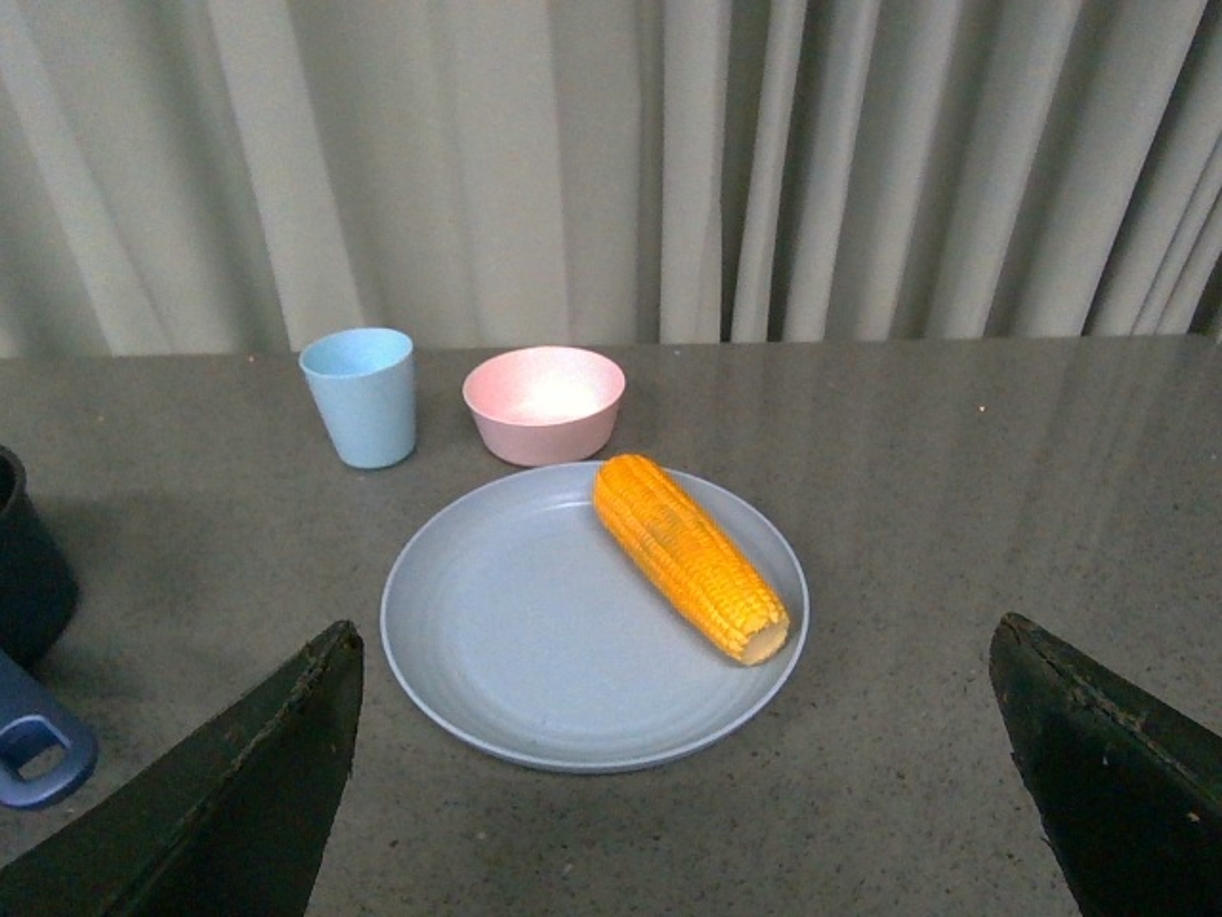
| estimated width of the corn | 1.8 inches. |
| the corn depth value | 16.0 inches. |
